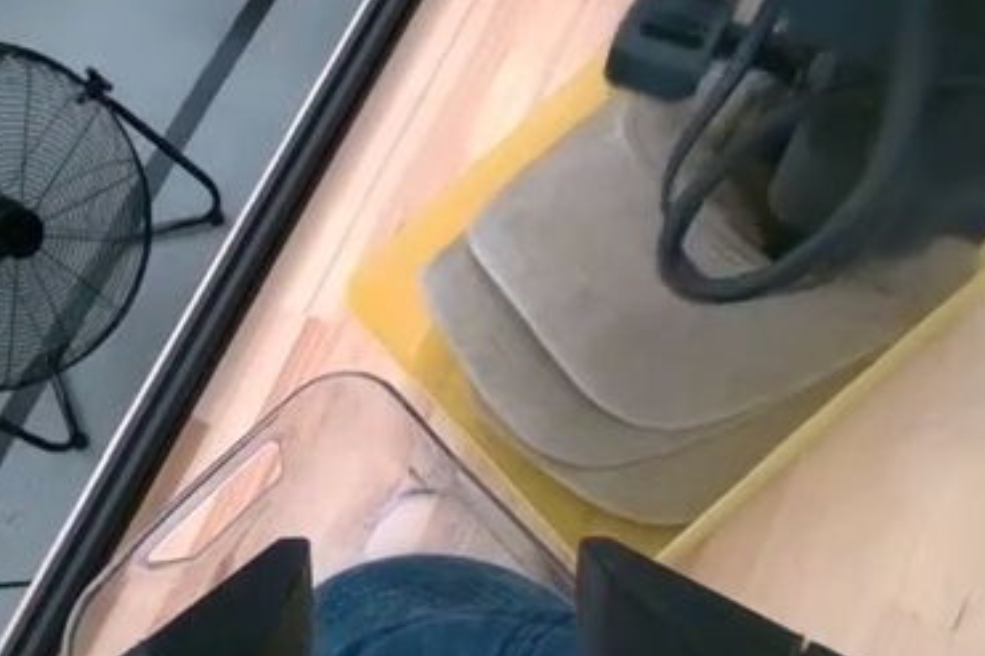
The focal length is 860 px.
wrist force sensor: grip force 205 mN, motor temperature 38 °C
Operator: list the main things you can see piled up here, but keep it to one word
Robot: caps
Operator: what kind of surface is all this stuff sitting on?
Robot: a light wooden tabletop
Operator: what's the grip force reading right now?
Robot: the grip force is 205 mN.
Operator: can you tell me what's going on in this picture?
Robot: a gripper's black jaws are around some blue fabric above a wooden table, with a stack of greyish-beige caps in a yellow bin, a clear bin beside it and a fan on the floor.
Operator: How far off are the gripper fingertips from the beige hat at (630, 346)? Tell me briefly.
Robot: About 23.5 centimetres straight-line.
